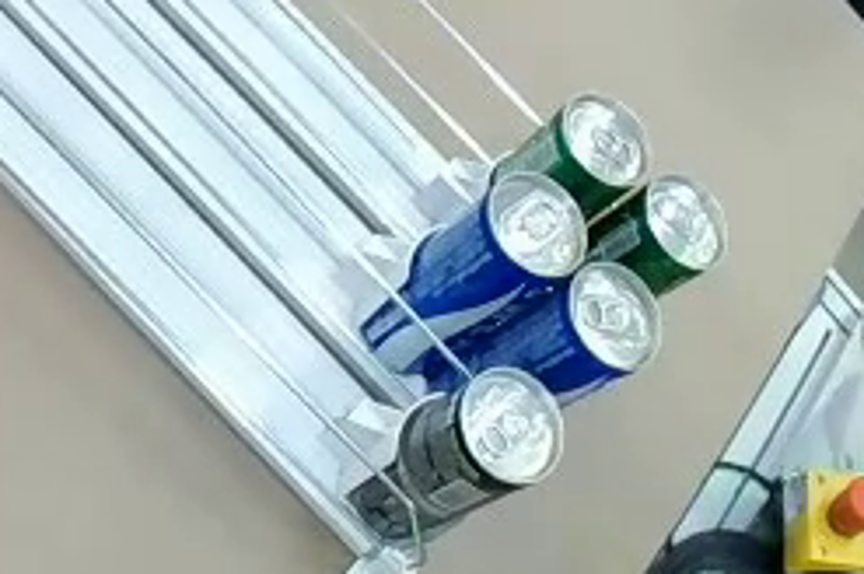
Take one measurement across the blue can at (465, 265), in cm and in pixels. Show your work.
True span: about 4.6 cm
Opposite edges: (437, 232), (500, 307)
Span in the image = sqrt((500 - 437)^2 + (307 - 232)^2) = 98 px
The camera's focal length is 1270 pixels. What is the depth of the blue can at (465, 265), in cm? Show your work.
Depth = focal length * true span / span in the image = 1270 * 4.6 / 98 = 59.6 cm
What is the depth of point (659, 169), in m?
0.801
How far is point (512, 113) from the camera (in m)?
0.762
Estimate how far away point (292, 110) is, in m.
0.688
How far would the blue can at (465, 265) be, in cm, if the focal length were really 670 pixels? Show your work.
Depth = focal length * true span / span in the image = 670 * 4.6 / 98 = 31.4 cm
